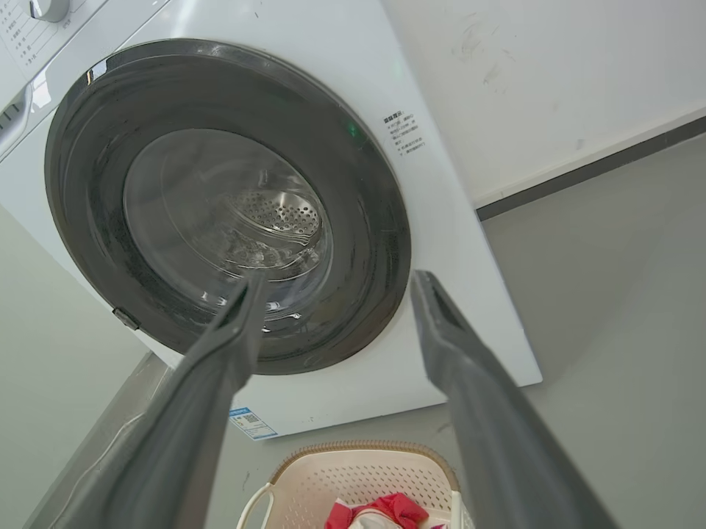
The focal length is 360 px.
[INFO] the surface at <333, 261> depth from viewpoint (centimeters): 49.5
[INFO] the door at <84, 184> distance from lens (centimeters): 45.0
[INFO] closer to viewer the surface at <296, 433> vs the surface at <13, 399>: surface at <296, 433>
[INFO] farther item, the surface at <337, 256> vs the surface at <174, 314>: surface at <174, 314>
